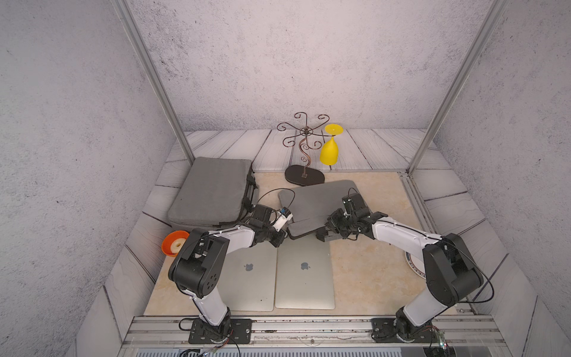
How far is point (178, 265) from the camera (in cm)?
48.8
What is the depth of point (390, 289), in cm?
83.8
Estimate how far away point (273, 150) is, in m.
1.170
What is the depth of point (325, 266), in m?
0.895
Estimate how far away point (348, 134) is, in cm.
110.5
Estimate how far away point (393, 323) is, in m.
0.758
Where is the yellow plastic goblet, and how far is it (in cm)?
(329, 149), 97.9 cm
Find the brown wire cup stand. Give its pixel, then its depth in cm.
(304, 174), 118.0 cm
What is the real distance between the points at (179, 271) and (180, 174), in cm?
72.8
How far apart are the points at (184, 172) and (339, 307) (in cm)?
92.2
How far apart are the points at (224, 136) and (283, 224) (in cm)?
54.7
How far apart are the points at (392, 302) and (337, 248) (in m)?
0.266
